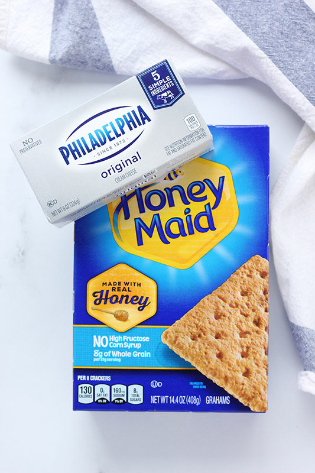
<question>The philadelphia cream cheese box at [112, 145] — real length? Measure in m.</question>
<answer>0.121 m.</answer>
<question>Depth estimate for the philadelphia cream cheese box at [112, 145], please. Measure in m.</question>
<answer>0.436 m.</answer>
